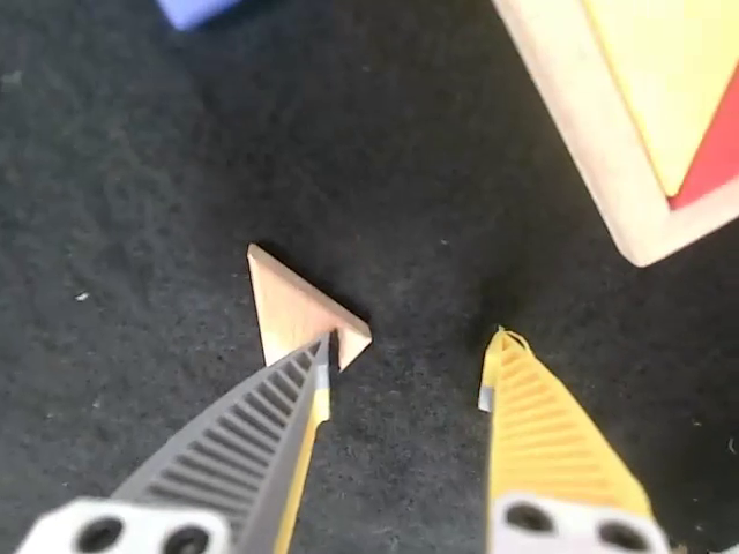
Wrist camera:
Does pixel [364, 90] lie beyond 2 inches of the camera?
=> yes
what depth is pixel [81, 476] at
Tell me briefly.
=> Close to 5.5 inches.
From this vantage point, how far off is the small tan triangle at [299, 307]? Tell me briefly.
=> Around 4.6 inches.
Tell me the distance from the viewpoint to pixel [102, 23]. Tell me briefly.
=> Around 3.6 inches.
